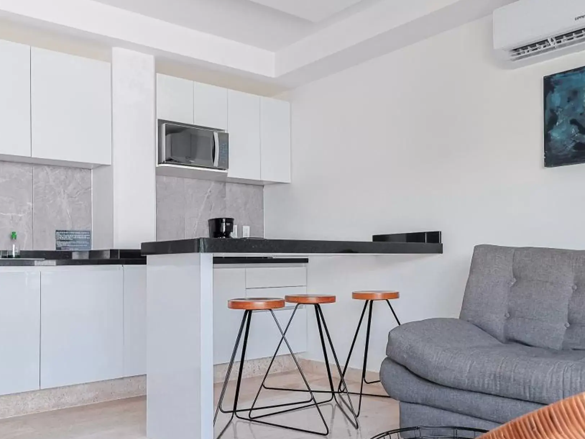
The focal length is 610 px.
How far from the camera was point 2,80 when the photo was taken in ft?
12.8

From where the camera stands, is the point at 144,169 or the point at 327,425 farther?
the point at 144,169

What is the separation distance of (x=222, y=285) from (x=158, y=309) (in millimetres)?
1388

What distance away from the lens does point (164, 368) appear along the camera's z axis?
304 cm

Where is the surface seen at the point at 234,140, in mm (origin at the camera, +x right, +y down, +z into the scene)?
(-477, -649, 5088)

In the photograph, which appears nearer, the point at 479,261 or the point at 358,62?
the point at 479,261

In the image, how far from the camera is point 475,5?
369 centimetres

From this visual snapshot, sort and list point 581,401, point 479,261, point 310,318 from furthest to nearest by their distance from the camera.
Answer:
point 310,318 > point 479,261 > point 581,401

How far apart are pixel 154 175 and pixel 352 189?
1.51m

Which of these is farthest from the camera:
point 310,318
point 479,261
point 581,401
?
point 310,318

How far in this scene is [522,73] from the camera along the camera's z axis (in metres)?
3.62

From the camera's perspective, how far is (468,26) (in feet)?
13.0

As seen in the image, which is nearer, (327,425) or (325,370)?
(327,425)

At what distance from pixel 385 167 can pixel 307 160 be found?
0.96 metres

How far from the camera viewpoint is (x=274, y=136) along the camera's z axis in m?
5.34

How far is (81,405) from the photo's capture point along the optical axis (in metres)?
3.92

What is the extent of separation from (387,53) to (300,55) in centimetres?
72

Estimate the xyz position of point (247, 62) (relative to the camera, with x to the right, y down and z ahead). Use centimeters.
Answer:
(-35, -125, 498)

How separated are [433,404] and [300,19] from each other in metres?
2.92

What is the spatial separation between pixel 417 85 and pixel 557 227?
1467 millimetres

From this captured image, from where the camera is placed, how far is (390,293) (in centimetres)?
366

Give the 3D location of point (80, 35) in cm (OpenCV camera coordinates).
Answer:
(-141, -122, 419)

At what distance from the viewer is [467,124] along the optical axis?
394 cm
